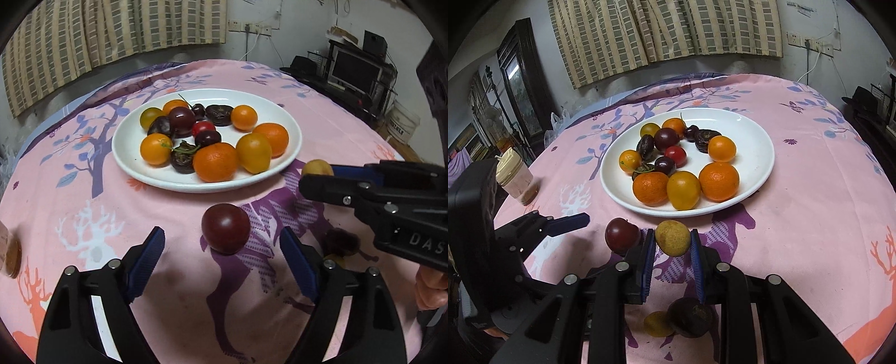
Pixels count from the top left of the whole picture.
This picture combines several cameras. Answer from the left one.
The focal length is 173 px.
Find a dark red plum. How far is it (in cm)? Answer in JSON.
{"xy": [225, 228], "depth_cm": 11.9}
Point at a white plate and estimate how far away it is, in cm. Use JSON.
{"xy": [294, 129], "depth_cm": 21.2}
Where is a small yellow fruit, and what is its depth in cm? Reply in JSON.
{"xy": [318, 167], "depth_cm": 10.8}
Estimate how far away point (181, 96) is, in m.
0.289
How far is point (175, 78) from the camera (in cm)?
45.5
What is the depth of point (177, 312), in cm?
10.0
